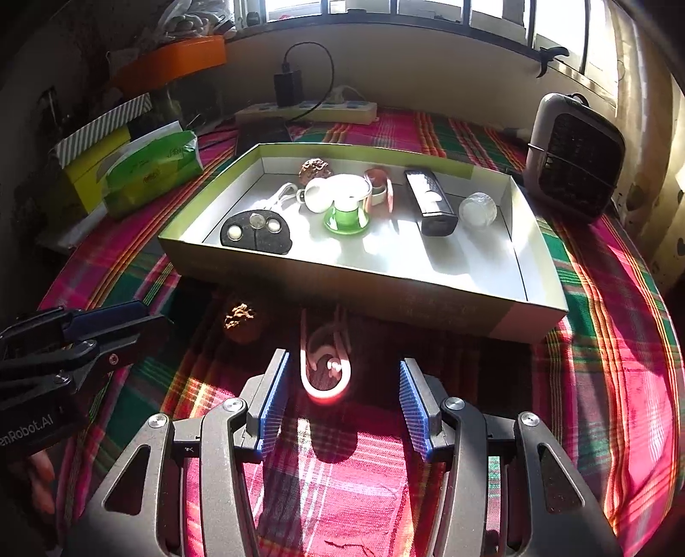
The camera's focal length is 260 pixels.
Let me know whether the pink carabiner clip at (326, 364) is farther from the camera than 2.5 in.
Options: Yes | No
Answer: Yes
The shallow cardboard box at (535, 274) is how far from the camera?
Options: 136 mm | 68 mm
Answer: 136 mm
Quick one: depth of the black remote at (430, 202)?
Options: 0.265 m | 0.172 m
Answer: 0.172 m
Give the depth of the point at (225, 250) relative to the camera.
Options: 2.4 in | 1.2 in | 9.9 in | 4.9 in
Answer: 4.9 in
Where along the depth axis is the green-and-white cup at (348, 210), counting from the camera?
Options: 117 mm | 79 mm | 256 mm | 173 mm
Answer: 173 mm
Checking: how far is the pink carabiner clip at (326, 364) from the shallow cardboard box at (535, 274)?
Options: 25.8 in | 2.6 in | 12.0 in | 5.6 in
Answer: 5.6 in
